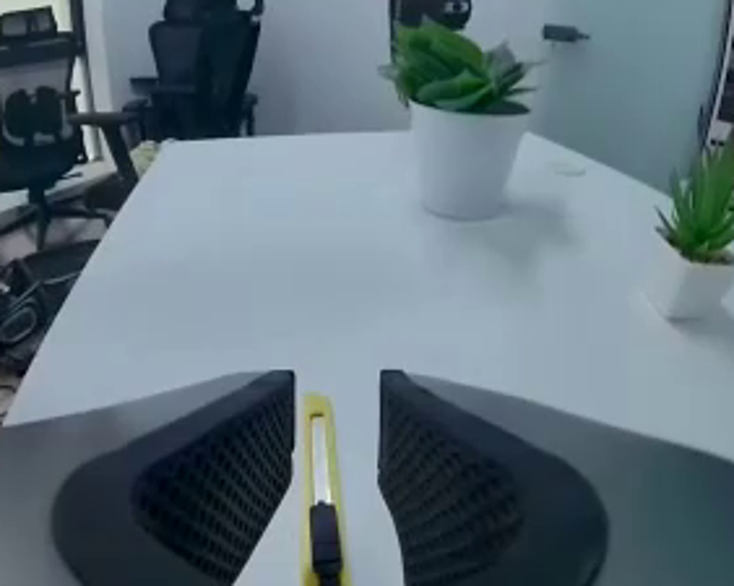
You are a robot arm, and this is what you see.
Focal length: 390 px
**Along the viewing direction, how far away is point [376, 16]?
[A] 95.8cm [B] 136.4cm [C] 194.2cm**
C

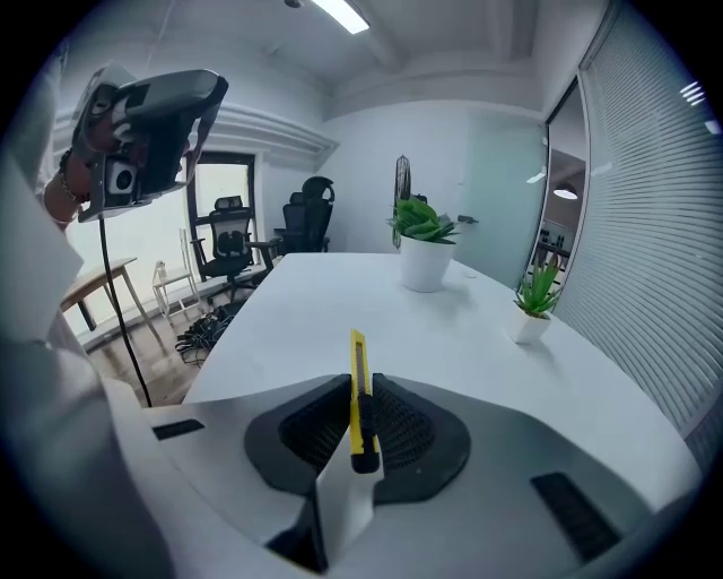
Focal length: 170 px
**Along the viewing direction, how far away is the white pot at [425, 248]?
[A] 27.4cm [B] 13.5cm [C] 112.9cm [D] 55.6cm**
A

